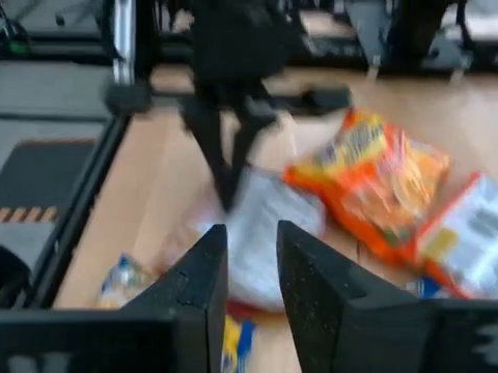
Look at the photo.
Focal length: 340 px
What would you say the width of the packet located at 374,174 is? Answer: around 9.8cm
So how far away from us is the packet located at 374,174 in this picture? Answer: around 27.9cm
